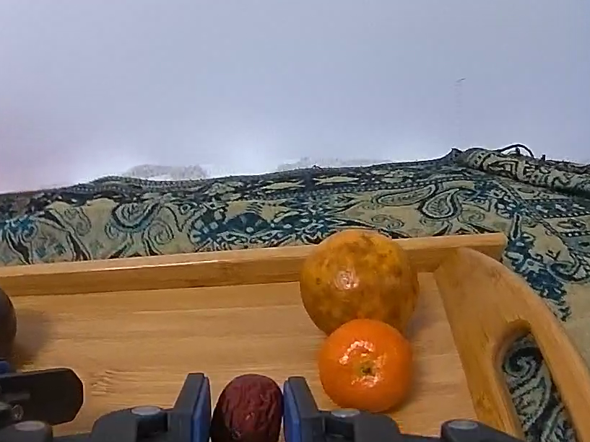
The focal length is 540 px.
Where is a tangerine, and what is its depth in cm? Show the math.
Location: (365, 365)
Endpoints: (317, 357), (413, 372)
Apparent size = sqrt((413 - 317)^2 + (372 - 357)^2) = 97 px
True size ≈ 3.7 cm
Depth = focal length * true size / apparent size = 540 * 3.7 / 97 = 20.6 cm
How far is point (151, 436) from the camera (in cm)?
9.8
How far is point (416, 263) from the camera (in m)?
0.279
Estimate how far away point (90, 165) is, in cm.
60.8
